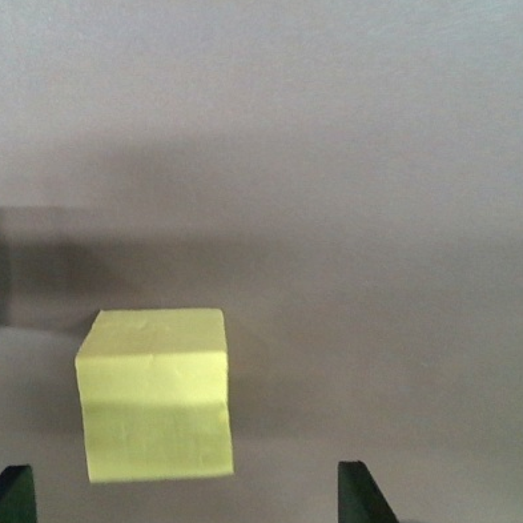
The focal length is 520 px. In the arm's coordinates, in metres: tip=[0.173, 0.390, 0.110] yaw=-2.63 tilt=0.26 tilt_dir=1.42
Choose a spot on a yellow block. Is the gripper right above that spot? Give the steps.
Yellow block: at (152, 366)
Where the gripper would land: (203, 418)
Error right in the image ~ -0.019 m
Error up in the image ~ 0.020 m
Image right, in the arm's axes = (cos(yaw), sin(yaw)) = (cos(-2.63), sin(-2.63)) = (-0.872, -0.490)
Image up, in the arm's axes = (-sin(yaw), cos(yaw)) = (0.490, -0.872)
Move = error right * image right + error up * image up = -0.019 * (-0.872, -0.490) + 0.020 * (0.490, -0.872) = (0.026, -0.008) m
Goal = tip + move = (0.173, 0.390) + (0.026, -0.008) = (0.199, 0.382) m
Length of the move = sqrt(0.026**2 + (-0.008)**2) = 0.027 m
Lined up (within 0.02 m)? 0.027 >= 0.02, so no
